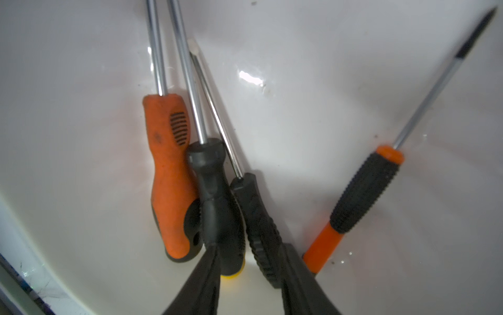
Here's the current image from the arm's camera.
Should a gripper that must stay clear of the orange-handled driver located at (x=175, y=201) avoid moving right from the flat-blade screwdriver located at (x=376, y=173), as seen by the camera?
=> no
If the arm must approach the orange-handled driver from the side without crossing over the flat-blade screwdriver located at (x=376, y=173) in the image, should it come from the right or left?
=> left
